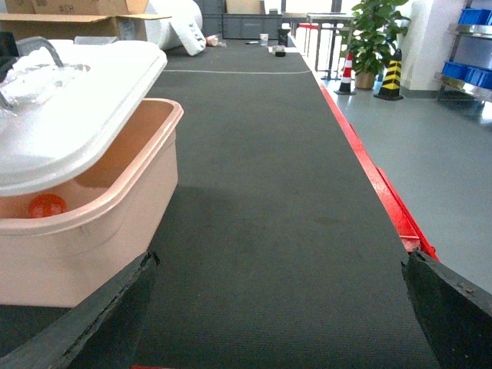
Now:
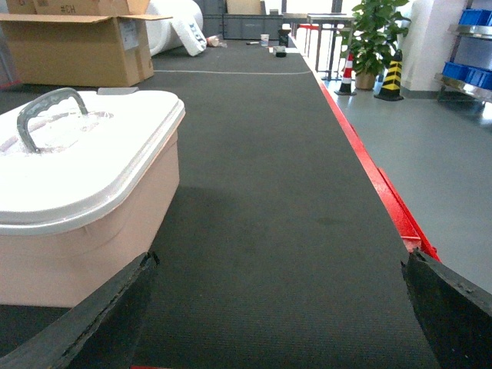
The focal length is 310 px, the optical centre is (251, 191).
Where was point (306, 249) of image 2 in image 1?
[305, 248]
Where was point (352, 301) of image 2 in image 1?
[351, 301]
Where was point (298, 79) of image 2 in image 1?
[298, 79]
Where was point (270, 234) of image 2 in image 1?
[268, 234]
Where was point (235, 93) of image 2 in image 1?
[234, 92]
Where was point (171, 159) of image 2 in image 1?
[169, 159]
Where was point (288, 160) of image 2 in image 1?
[287, 159]
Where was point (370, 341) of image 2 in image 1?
[369, 341]
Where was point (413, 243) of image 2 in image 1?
[412, 242]
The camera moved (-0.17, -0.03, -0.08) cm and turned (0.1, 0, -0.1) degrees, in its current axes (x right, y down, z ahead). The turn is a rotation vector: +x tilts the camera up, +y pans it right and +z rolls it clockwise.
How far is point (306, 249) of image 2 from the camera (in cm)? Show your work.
Match in image 1: (305, 248)
Lens distortion: small
Corrected for the turn = (305, 248) rotated by (-0.1, 0, 0.1) degrees = (305, 249)
Parallax in x = 305 - 306 = -1 px, too small to triangulate
Depth ≈ 42.5 cm
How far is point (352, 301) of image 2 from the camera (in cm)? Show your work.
Match in image 1: (351, 301)
Lens distortion: small
Corrected for the turn = (351, 301) rotated by (-0.1, 0, 0.1) degrees = (351, 302)
Parallax in x = 351 - 352 = -1 px, too small to triangulate
Depth ≈ 35.4 cm
